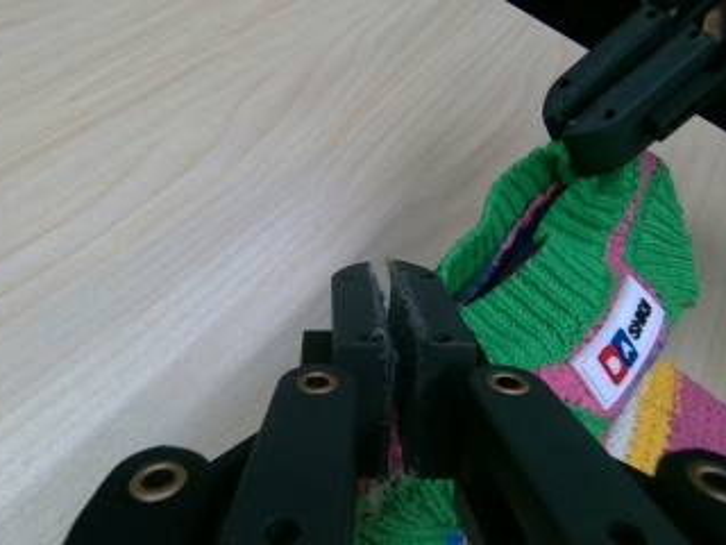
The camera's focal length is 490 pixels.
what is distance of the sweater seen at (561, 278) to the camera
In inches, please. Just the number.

5.1

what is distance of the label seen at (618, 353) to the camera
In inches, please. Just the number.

4.9

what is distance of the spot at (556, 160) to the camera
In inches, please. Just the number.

5.8

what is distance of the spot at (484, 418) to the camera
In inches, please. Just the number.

2.5

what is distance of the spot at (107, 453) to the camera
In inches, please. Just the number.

6.2

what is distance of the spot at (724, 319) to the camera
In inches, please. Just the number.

10.3

